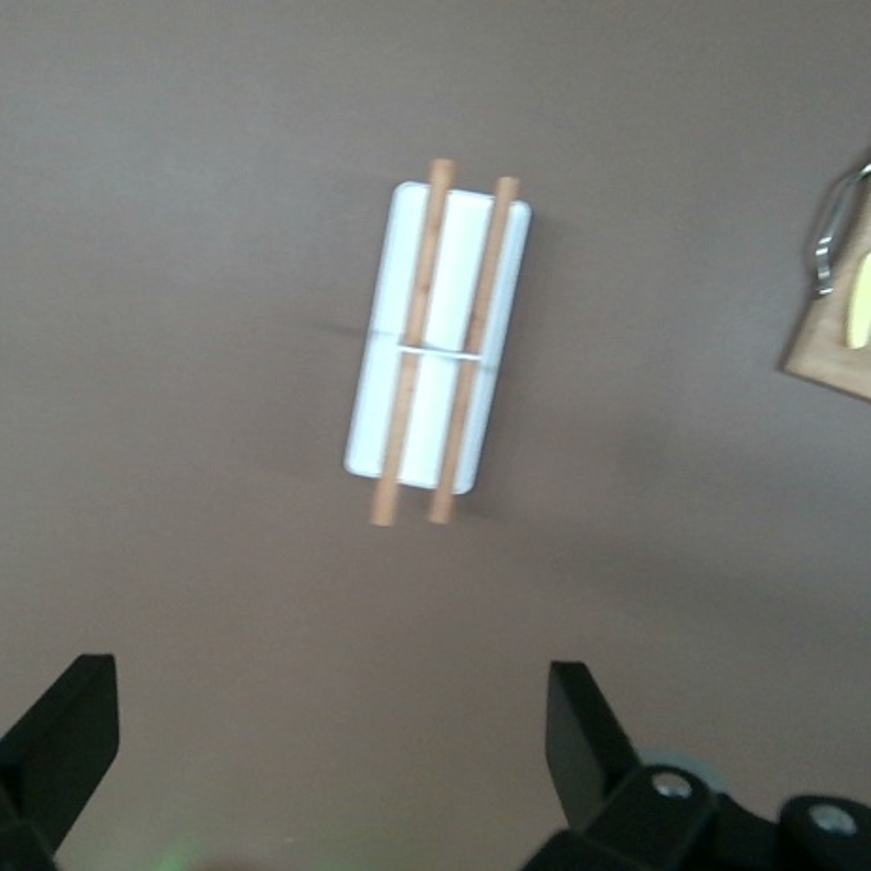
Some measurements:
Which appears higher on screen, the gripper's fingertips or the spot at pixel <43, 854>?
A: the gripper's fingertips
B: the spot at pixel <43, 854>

A: the gripper's fingertips

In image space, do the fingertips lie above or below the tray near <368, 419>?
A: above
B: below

B: below

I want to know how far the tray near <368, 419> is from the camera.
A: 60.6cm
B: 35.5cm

A: 60.6cm

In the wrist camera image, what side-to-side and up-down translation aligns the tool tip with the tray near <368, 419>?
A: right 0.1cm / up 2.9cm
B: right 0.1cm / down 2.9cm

A: right 0.1cm / up 2.9cm

